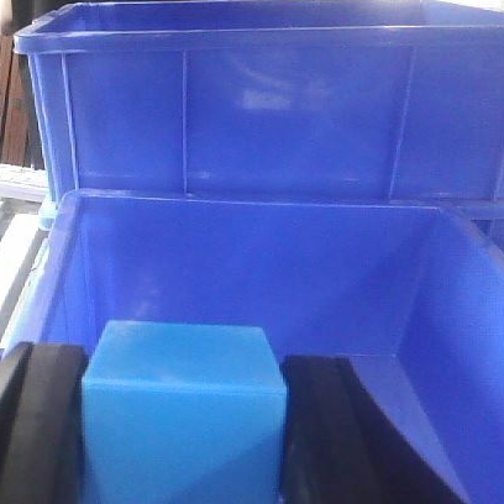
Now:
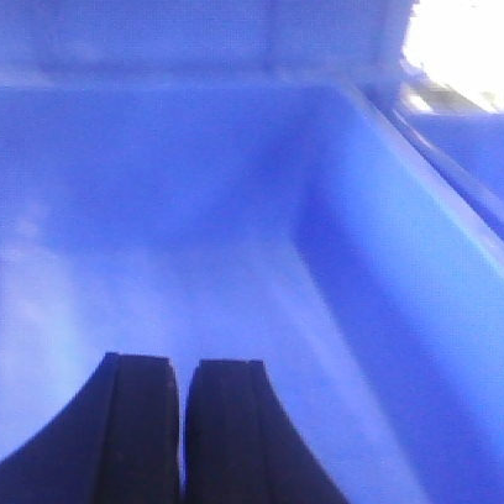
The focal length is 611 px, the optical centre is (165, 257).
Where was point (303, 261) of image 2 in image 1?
[409, 380]
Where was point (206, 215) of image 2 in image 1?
[314, 325]
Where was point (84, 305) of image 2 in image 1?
hidden
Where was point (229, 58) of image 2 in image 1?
[346, 183]
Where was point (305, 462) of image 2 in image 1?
on the gripper
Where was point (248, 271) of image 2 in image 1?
hidden
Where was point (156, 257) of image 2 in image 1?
hidden
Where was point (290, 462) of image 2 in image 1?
on the gripper
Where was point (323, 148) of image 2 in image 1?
[434, 272]
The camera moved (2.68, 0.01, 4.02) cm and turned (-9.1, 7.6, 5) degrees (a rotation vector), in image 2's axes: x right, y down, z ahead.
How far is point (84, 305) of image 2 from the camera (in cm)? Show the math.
Same point in image 1: hidden, so can't triangulate
Depth by eye ~ 51.9 cm
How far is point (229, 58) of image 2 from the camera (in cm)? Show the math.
Same point in image 1: (346, 183)
Lens distortion: small
With the camera's turn undone = (346, 183) rotated by (9.1, -7.6, -5) degrees = (254, 73)
Shift in x = 254 - 229 = 25 px
Pixels from centre = 254 - 165 = 89 px
Depth = (focal length * move right - pixels from centre * move ahead) / shift = (611 * 2.68 - 89 * 4.02) / 25 = (1637.48 - 357.78) / 25 = 1279.7 / 25 = 51.2 cm
